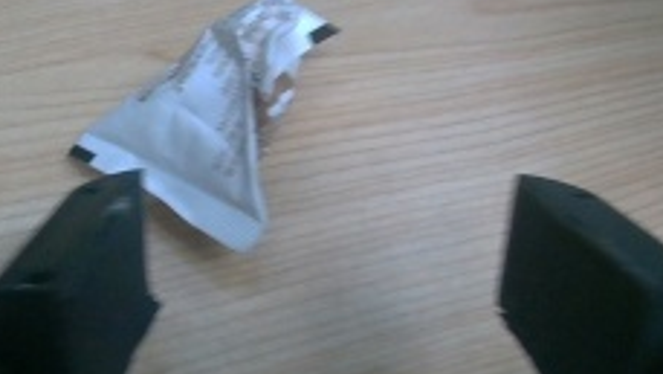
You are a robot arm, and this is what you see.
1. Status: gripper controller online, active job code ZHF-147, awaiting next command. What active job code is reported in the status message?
ZHF-147
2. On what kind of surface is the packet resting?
The packet is resting on a light brown surface with a wood grain.
3. depth of pixel <123, 146>
Measure in millimeters. Leave out the unit.
125
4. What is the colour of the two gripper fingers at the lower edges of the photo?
Black or very dark
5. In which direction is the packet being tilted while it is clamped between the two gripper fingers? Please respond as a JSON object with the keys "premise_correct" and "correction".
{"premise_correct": false, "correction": "The packet is not clamped between the gripper fingers; the space between them is empty and the packet lies beyond the left finger."}
